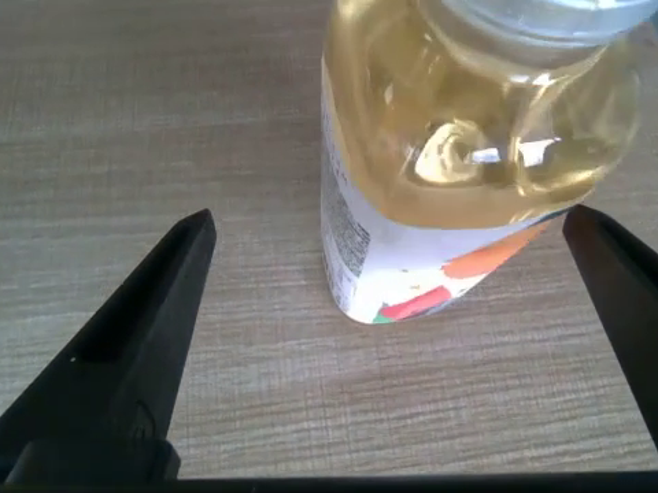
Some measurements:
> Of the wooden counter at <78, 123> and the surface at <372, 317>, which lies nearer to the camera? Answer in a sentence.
That would be the surface at <372, 317>.
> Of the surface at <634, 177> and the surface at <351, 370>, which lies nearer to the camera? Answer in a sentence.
That would be the surface at <351, 370>.
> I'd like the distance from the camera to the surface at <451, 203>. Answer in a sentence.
Its depth is about 3.0 in.
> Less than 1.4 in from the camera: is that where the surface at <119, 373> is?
No
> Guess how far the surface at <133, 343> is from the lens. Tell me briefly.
Roughly 3.1 in from the viewpoint.
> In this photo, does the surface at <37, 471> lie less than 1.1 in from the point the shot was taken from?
No
